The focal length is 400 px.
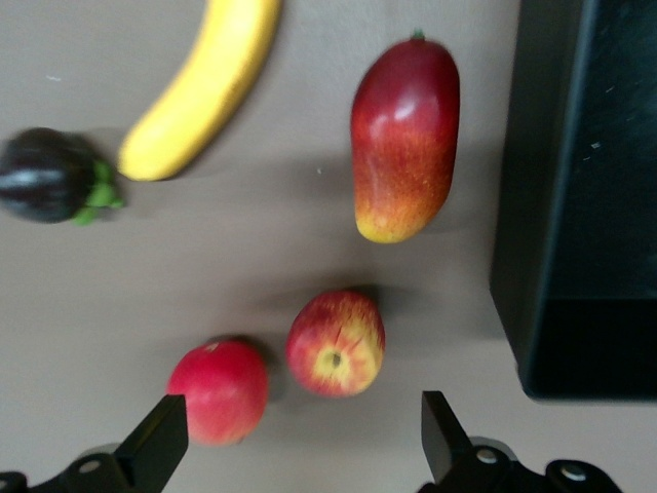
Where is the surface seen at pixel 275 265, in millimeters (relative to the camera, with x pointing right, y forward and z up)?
(-44, 311, -11)

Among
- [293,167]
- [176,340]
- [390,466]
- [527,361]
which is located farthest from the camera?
[390,466]

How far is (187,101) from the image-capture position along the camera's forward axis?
23.6 cm

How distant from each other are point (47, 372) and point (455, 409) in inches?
14.90

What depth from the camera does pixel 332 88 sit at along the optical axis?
0.260 meters

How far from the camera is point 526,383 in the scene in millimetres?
229

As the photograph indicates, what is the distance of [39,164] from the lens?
0.244m

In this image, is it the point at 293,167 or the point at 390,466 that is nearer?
the point at 293,167

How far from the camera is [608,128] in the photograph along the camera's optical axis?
25.5 cm

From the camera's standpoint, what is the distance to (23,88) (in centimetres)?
27.5

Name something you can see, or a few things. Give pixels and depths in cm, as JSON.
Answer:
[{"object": "apple", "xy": [336, 344], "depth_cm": 26.0}, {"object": "box", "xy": [585, 196], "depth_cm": 27.2}, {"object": "banana", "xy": [202, 89], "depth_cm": 23.3}]

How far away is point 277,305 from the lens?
12.78 inches

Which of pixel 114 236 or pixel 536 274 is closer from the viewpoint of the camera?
pixel 536 274

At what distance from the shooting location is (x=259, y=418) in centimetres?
31.4

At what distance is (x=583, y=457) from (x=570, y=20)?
0.367 m

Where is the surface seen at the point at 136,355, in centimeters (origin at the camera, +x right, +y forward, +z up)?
(-17.6, 35.6, -9.4)

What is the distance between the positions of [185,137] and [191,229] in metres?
0.081

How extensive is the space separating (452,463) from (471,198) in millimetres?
206
